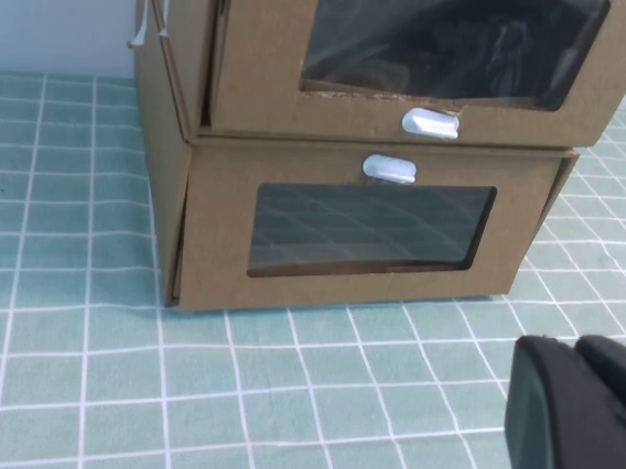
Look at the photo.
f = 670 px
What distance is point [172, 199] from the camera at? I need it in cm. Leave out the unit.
43.6
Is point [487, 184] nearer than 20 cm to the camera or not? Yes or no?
no
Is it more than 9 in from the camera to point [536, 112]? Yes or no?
yes
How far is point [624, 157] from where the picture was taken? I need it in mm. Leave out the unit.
810
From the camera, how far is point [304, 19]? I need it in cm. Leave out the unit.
35.2
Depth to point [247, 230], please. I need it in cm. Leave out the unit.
43.7
